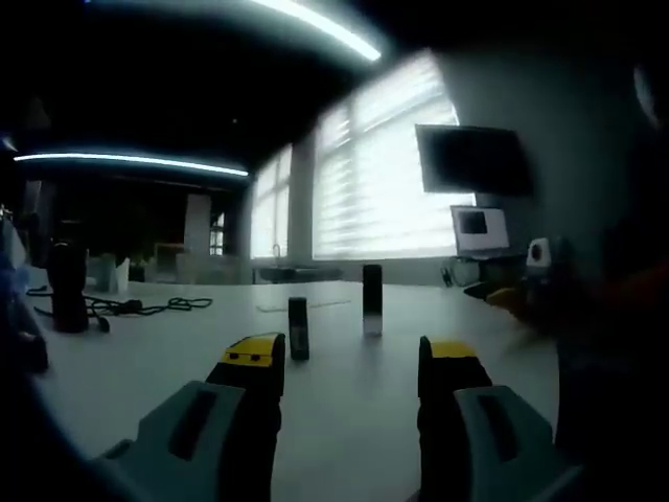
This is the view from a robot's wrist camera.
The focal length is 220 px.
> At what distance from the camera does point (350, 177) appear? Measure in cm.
It's about 207 cm away.
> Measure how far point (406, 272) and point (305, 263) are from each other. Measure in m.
Just about 1.36 m.
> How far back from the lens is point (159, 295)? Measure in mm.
That's 560 mm.
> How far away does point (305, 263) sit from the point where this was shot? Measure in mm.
2564 mm from the camera.
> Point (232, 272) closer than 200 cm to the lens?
Yes
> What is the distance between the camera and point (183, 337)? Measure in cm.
It's 27 cm away.
